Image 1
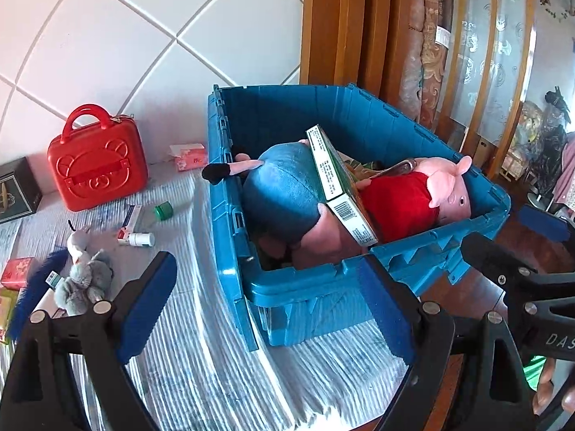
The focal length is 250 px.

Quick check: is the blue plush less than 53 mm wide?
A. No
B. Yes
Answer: A
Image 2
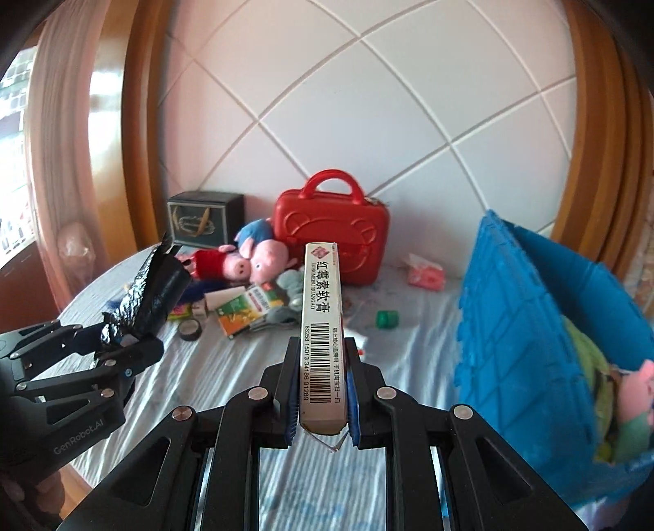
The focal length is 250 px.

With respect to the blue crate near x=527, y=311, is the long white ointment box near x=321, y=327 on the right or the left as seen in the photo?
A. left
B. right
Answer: A
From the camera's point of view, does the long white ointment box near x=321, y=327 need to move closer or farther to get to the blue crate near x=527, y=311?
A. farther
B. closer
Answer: A
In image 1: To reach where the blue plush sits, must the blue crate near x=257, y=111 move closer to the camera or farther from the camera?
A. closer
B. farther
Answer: A
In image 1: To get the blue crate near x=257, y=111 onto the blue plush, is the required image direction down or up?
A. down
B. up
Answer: A
